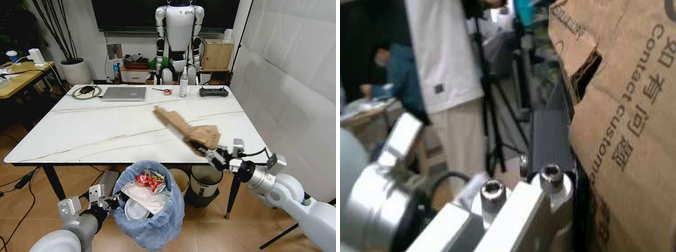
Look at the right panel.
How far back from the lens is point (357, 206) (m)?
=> Point (357, 206) sits about 0.335 m away.
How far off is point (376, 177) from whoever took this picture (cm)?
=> Its depth is about 34.8 cm.
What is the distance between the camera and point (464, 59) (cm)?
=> Looks like 140.9 cm.
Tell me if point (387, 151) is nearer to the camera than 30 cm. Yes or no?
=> no
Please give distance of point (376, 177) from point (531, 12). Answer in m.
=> Roughly 4.204 m in a straight line.
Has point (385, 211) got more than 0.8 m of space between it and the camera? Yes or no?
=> no
